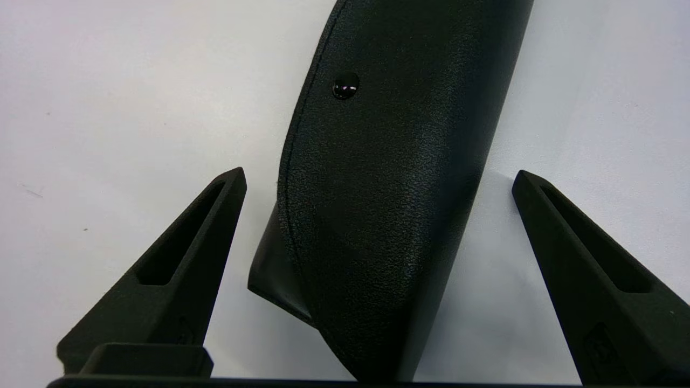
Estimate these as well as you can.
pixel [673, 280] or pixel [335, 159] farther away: pixel [673, 280]
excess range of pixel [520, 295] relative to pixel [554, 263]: 3.8 cm
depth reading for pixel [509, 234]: 14.5 cm
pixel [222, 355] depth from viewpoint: 16.0 cm
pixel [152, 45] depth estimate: 22.4 cm
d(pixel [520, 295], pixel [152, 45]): 25.3 cm
